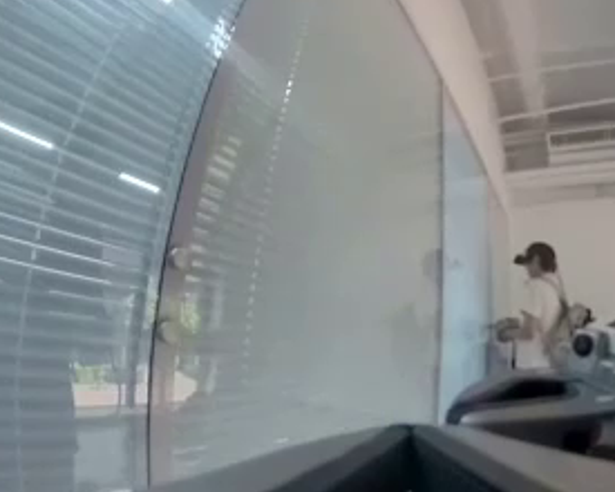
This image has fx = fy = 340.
[request] How far off is the surface at x=423, y=173 from whoever took this picture in m? Roughly is fine. Format: JSON
[reply] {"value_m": 1.2}
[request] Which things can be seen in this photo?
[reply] Glass panels, window blinds, round fittings, a person in a cap, some equipment and dark gripper parts are visible.
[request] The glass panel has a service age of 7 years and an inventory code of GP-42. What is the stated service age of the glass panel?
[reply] 7 years
[request] If you measured from the camera, how much farther would the surface at x=443, y=271 be than the surface at x=81, y=287 in m? Roughly is fine. Format: JSON
[reply] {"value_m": 0.9}
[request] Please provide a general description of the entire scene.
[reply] The photo shows an indoor space lined with glass panels, with window blinds on the left and a pale ceiling above. A person wearing a dark cap and a light top stands on the right near some equipment. Dark parts of a gripper are visible along the bottom edge.
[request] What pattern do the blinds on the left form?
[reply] They form a pattern of roughly parallel horizontal stripes.
[request] Which object lies further away from the lens, the surface at x=537, y=124 or the person near x=537, y=291? Format: JSON
[reply] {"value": "surface at x=537, y=124"}
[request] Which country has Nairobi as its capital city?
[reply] Kenya
